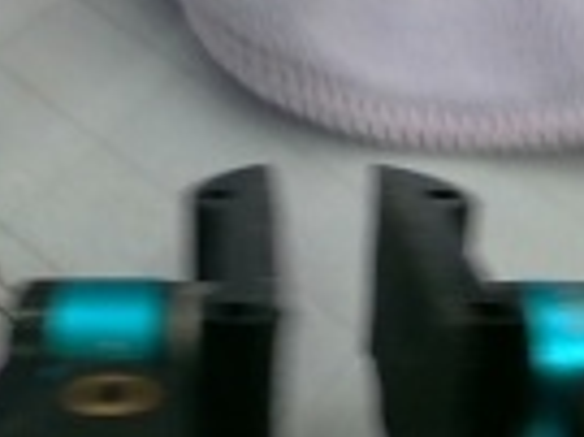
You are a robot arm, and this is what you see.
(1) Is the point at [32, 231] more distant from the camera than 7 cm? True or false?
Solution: True
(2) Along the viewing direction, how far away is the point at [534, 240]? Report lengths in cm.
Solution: 14.3
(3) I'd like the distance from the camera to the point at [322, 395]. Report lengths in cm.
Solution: 11.9
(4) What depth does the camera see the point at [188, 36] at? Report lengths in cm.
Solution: 15.2
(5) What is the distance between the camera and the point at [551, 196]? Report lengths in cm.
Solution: 14.8
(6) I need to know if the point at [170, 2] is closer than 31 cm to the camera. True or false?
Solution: True
